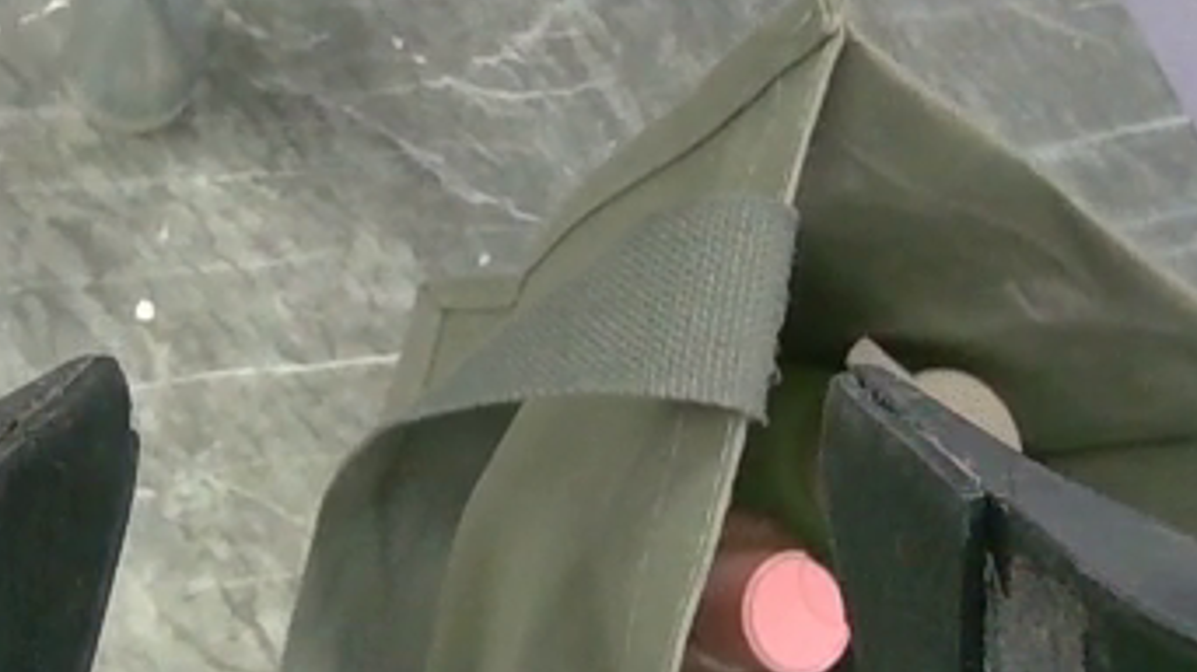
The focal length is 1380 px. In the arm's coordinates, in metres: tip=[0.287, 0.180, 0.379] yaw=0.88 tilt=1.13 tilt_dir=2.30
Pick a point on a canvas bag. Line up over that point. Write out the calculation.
Canvas bag: at (516, 537)
Where the gripper would land: (211, 488)
Offset right in the image: about 0.050 m
Offset up in the image: about -0.017 m
Image right, in the arm's axes = (cos(yaw), sin(yaw)) = (cos(0.88), sin(0.88)) = (0.637, 0.771)
Image up, in the arm's axes = (-sin(yaw), cos(yaw)) = (-0.771, 0.637)
Move = offset right * image right + offset up * image up = 0.050 * (0.637, 0.771) + (-0.017) * (-0.771, 0.637) = (0.045, 0.028) m
Target = tip + move = (0.287, 0.180) + (0.045, 0.028) = (0.332, 0.208) m
Length of the move = sqrt(0.045^2 + 0.028^2) = 0.053 m
Already lined up (within 0.02 m)? 0.053 >= 0.02, so no
